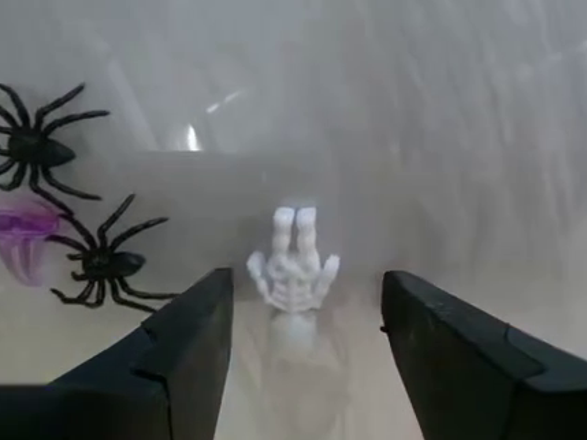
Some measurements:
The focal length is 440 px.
- Work out how far point x=234, y=140 is from the camera's viewpoint. Report lengths in cm.
- 10 centimeters
- What's the z-distance of point x=74, y=245 from the camera in cm?
- 11 centimeters
- Tell me the distance between the camera and point x=550, y=373. Report lengths in cm.
- 6 centimeters
- Could you estimate how far point x=37, y=104 is from the camera in cm?
- 10 centimeters
- distance camera point x=548, y=126
Report lengths in cm.
- 10 centimeters
- Point x=37, y=104 from point x=550, y=373, distance in cm?
- 11 centimeters
